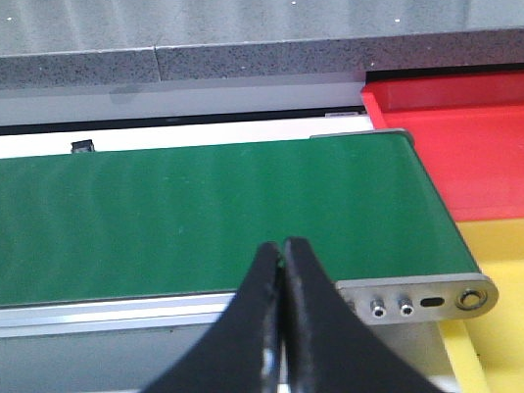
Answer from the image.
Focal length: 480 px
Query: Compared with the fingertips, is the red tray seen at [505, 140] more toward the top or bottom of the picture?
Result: top
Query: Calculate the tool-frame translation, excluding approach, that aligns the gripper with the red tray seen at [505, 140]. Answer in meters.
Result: 0.218 m to the right, 0.093 m down
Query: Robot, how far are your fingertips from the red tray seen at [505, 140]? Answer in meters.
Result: 0.428 m
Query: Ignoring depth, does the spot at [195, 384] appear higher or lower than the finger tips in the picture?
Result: lower
